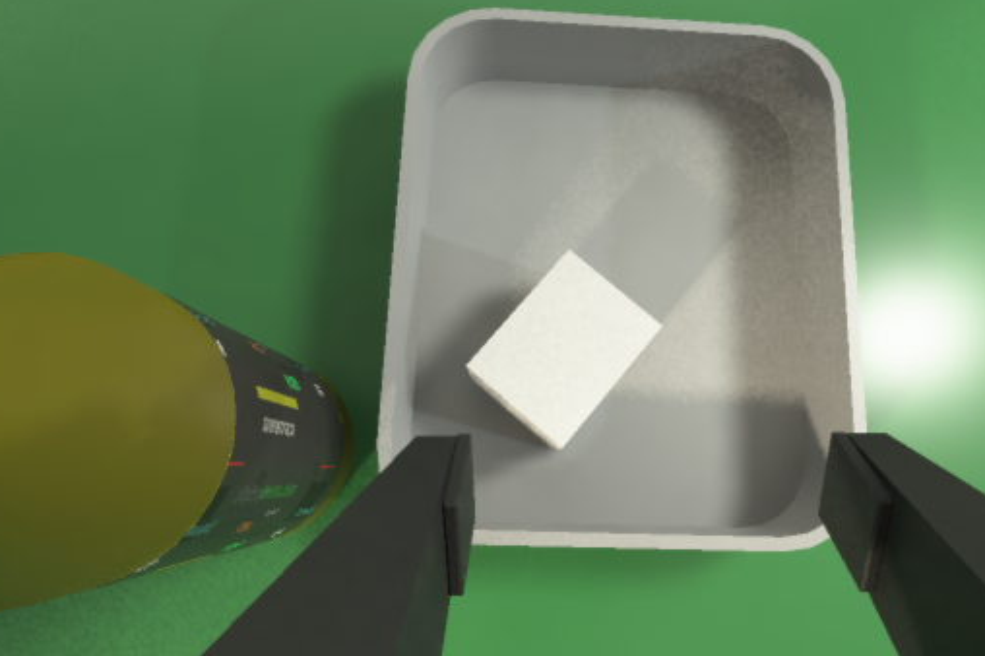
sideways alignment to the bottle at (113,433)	0.08 metres to the left
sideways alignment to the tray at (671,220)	0.03 metres to the right
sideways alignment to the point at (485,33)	0.04 metres to the left
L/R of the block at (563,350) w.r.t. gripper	Left
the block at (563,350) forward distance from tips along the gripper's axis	0.09 metres
